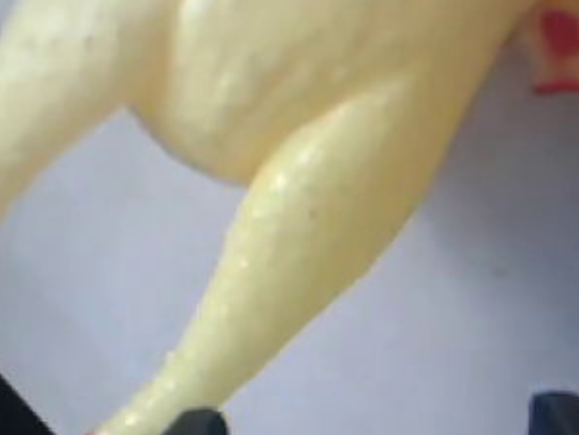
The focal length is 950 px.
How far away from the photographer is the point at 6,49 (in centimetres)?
17.9

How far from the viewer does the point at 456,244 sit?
10.35 inches

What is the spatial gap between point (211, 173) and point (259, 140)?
14 mm

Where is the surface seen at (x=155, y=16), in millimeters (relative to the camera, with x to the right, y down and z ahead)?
(-23, -35, 171)

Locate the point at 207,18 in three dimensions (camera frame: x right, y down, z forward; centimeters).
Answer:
(-1.4, -3.5, 16.9)

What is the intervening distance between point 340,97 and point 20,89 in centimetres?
5.8

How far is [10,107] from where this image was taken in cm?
17.8

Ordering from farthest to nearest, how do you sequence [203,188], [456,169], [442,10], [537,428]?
1. [203,188]
2. [456,169]
3. [442,10]
4. [537,428]

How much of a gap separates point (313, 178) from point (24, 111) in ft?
0.176

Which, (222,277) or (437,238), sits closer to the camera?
(222,277)

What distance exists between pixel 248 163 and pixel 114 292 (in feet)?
0.522

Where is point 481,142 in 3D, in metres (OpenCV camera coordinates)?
(0.052, -0.020, 0.254)

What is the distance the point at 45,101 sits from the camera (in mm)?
177

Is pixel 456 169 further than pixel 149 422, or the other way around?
pixel 456 169

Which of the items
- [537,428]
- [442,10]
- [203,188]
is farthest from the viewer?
[203,188]

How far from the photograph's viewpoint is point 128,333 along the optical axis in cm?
32.6

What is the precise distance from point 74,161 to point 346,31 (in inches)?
6.87

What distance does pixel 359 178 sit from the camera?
0.174 m

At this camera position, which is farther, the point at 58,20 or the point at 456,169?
the point at 456,169

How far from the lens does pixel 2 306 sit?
0.350m

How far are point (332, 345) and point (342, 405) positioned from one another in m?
0.019

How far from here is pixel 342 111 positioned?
17.2cm

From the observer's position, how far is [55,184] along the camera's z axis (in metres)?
0.327
